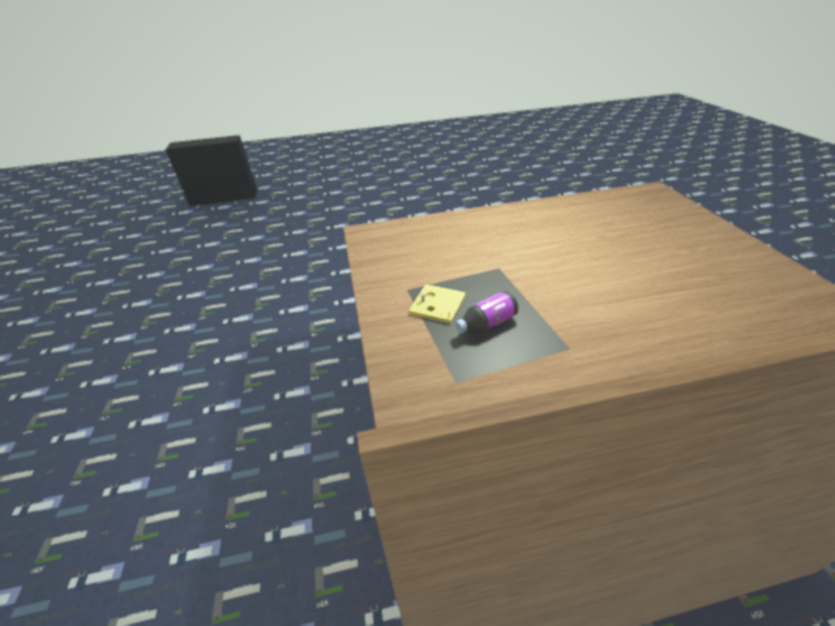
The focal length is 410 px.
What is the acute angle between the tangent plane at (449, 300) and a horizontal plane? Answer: 0°
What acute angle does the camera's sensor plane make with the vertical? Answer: 40°
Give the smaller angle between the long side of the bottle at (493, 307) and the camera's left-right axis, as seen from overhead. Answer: 32°
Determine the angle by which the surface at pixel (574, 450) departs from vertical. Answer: 0°
